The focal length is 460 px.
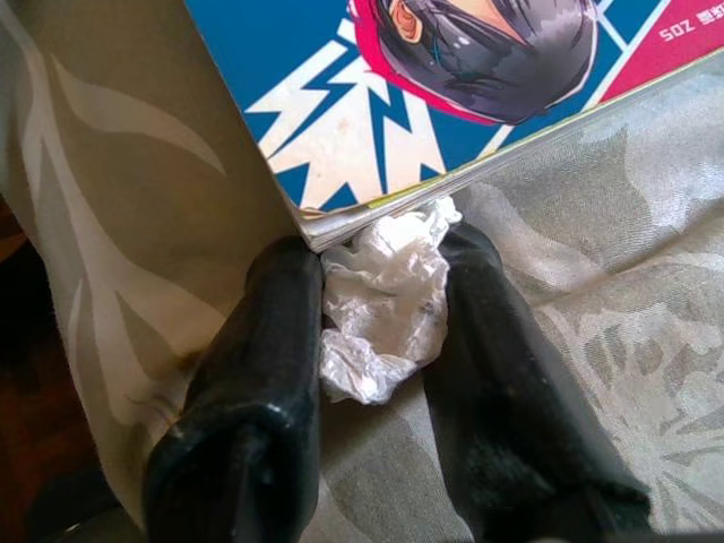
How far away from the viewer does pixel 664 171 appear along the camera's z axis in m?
0.104

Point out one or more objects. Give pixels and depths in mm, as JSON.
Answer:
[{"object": "crumpled white tissue", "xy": [378, 312], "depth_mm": 77}]

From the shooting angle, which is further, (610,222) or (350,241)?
(610,222)

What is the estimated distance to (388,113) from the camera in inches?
3.02

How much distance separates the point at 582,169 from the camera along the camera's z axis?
0.103 m

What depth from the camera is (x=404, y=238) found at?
0.077m

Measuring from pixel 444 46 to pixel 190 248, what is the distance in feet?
0.206

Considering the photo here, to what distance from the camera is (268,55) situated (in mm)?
74

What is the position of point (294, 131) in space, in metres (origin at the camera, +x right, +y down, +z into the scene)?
(-0.011, -0.023, 0.076)

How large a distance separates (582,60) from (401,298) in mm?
53

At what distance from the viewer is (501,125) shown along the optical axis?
7.3cm

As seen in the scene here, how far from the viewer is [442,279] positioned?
7.4 cm

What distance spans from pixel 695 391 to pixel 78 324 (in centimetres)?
13.1

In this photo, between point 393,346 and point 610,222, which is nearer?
point 393,346

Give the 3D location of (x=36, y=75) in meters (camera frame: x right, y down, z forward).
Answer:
(-0.077, -0.046, 0.108)

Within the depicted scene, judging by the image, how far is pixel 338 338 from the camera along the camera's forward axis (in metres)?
0.076

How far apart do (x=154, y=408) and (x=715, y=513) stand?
0.114 metres
